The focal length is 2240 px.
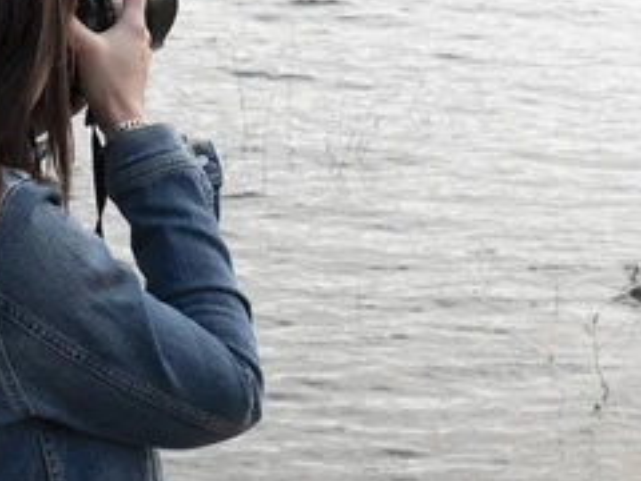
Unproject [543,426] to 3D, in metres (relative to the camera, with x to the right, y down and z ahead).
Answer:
(0.79, 0.66, 7.99)

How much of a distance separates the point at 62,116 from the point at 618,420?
5798 millimetres

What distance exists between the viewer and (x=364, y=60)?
1392 cm

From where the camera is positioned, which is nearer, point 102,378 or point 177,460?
point 102,378

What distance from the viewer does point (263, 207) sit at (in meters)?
10.9

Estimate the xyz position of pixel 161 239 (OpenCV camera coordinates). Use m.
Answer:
(-0.17, 0.00, 2.34)

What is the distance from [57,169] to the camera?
2360 millimetres

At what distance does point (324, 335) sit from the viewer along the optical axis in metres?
9.10

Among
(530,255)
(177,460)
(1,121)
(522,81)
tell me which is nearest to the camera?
(1,121)

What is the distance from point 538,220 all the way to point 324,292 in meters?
1.44

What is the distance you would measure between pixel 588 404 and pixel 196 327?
5977 mm

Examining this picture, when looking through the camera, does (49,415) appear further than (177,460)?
No

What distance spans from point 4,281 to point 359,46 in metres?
12.2

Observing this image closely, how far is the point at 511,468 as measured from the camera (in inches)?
301

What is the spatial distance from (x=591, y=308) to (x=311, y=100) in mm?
4036

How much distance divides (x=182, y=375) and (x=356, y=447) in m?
5.72

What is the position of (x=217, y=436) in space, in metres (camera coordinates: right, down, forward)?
(-0.11, 0.20, 2.32)

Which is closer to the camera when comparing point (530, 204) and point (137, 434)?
point (137, 434)

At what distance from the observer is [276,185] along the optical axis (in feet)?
37.0

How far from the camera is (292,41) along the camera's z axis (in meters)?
14.4

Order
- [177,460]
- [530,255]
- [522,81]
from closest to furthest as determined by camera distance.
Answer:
[177,460]
[530,255]
[522,81]

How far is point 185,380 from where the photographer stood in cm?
223

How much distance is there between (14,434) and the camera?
221 centimetres
